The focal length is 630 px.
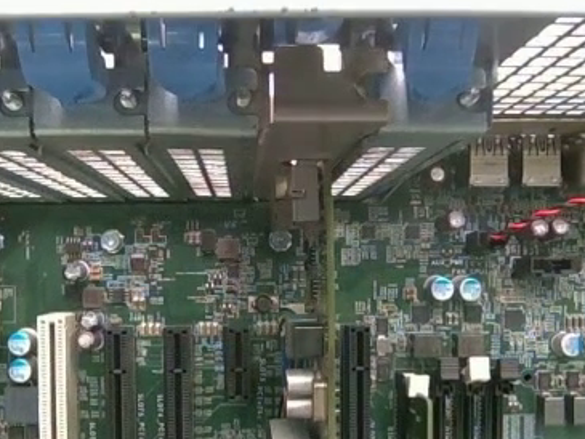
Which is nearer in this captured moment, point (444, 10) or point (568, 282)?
point (444, 10)

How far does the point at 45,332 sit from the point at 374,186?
115mm

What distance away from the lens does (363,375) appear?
216 mm

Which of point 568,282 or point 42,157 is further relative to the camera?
point 568,282

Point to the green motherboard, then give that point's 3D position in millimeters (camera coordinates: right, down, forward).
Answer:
(204, 276), at (-31, 20, 219)

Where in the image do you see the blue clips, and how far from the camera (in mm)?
(60, 58), 100 mm

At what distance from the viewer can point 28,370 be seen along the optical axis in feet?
0.671

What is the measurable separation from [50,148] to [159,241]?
0.099m

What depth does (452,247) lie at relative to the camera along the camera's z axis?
0.742ft

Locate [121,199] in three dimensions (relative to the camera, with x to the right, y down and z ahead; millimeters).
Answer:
(-57, -6, 210)

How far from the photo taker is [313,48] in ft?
0.374

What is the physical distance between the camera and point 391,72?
11.5cm

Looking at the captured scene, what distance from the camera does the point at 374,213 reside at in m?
0.225

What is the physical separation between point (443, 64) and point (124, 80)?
5.4cm

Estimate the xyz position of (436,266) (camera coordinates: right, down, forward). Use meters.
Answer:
(0.051, 0.017, 0.225)

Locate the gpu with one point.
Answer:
[329,292]

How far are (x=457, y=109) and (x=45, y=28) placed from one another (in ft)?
0.234

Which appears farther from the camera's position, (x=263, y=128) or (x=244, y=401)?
(x=244, y=401)

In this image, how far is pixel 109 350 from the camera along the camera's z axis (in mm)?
207

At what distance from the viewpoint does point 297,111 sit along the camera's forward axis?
0.114m
